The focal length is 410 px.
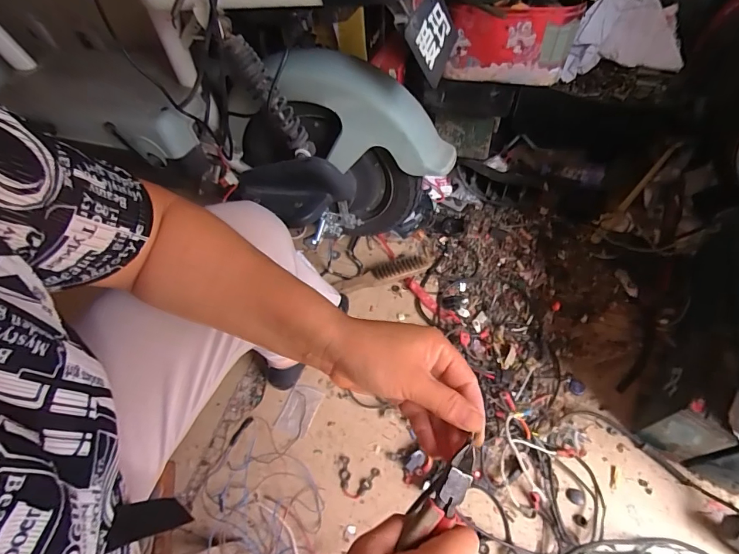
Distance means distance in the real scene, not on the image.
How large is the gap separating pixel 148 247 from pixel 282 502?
55.2cm

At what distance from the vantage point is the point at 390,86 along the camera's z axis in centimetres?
65.7

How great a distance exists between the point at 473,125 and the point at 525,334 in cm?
50.1

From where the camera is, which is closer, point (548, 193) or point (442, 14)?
point (442, 14)

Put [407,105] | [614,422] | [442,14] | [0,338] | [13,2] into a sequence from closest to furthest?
[0,338], [442,14], [407,105], [614,422], [13,2]

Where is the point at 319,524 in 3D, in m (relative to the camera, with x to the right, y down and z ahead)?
(-0.085, 0.422, 0.695)

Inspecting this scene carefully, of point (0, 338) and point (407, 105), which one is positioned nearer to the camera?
point (0, 338)

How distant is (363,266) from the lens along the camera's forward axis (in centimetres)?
96.7

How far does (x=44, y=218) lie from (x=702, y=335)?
96.6cm

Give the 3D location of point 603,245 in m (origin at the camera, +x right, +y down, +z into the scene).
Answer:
(0.537, -0.073, 0.934)

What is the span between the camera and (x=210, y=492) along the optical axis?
72.6 centimetres

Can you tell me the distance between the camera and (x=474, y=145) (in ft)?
3.28

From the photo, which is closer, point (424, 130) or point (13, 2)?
point (424, 130)

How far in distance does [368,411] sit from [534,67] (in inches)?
27.09

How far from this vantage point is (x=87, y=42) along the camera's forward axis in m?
1.04

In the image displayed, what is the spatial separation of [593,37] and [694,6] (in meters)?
0.19

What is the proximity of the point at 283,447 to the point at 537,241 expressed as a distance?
0.72 m

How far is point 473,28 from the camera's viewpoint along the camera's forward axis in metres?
0.68

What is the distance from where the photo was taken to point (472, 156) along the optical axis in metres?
1.01

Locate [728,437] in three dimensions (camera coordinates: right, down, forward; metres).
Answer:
(0.505, 0.226, 0.574)

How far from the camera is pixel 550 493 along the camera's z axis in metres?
0.69

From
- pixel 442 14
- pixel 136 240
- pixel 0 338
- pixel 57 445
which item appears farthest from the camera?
pixel 442 14

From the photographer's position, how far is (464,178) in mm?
1014
